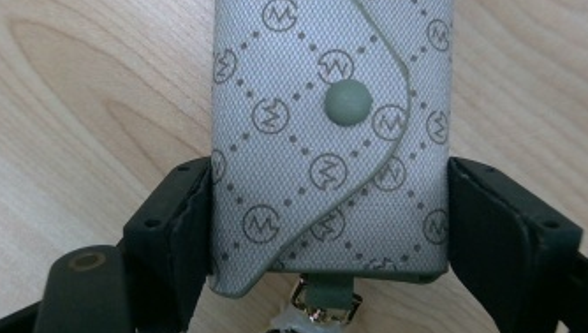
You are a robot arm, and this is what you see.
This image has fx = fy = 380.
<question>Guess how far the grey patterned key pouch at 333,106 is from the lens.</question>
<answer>82 mm</answer>
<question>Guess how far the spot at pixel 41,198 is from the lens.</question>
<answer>121 mm</answer>
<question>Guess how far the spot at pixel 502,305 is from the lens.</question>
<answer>72 mm</answer>
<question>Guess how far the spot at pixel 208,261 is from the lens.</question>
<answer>88 mm</answer>
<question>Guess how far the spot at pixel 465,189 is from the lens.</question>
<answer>82 mm</answer>
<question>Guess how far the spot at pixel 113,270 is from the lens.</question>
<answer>63 mm</answer>
